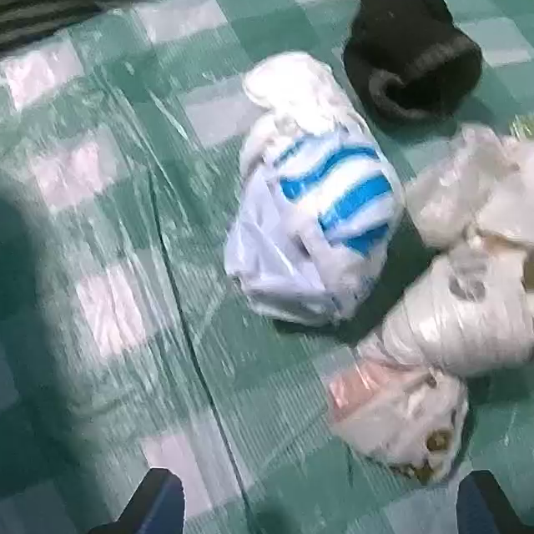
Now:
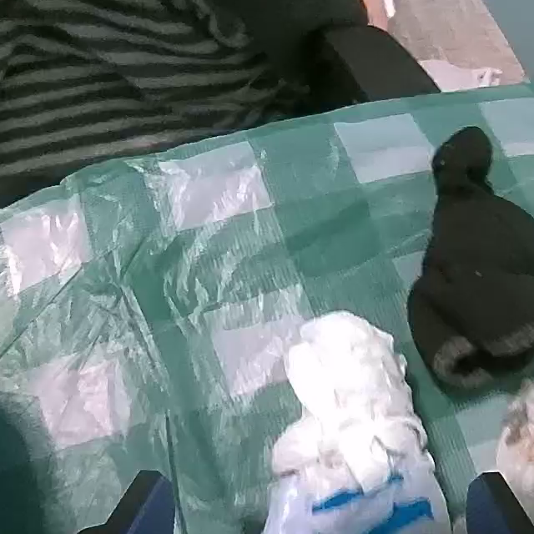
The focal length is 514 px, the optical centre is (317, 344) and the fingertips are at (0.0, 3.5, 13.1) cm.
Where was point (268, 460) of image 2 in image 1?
[238, 182]
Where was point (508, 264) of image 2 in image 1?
[417, 12]
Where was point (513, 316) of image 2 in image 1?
[426, 41]
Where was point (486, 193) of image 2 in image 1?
out of view
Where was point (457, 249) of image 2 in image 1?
[374, 12]
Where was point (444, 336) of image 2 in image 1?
[373, 70]
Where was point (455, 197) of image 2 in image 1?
out of view
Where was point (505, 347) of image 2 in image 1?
[424, 63]
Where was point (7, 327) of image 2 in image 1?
[9, 136]
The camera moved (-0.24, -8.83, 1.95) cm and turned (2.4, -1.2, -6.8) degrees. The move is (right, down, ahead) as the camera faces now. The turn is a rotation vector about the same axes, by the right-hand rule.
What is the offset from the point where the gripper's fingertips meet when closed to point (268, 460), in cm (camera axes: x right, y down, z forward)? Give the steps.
Same point in image 1: (238, 182)
Lens distortion: small
Without the rotation = (238, 182) rotated by (-2.4, 1.2, 6.8) degrees = (268, 198)
Shift in y = 198 - 460 = -262 px
Pixels from centre = 198 - 344 = -146 px
Depth = (focal length · move down - pixels from centre · move ahead) / shift = (514 · (-8.83) - (-146) · 1.95) / (-262) = (-4538.62 - (-284.7)) / (-262) = -4253.92 / (-262) = 16.2 cm
Right of the camera = (x - centre x) · depth / focal length = (268 - 317) · 16.2 / 514 = -1.5 cm
Down from the camera = (y - centre y) · depth / focal length = (460 - 344) · 16.2 / 514 = 3.7 cm
Offset = (right, down, depth) - fingertips = (-1.5, 3.7, 16.2) - (0.0, 3.5, 13.1) = (-1.5, 0.2, 3.1) cm
Between the fingers? no
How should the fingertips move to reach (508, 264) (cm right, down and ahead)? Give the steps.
Same point in image 1: (417, 12)
Lens distortion: too large to triangulate
Depth ≈ 14.7 cm
Right of the camera ≈ 5.8 cm
Down from the camera ≈ -2.4 cm
Offset = (right, down, depth) - fingertips = (5.8, -2.4, 14.7) - (0.0, 3.5, 13.1) = (5.8, -5.9, 1.6) cm
Between the fingers? no
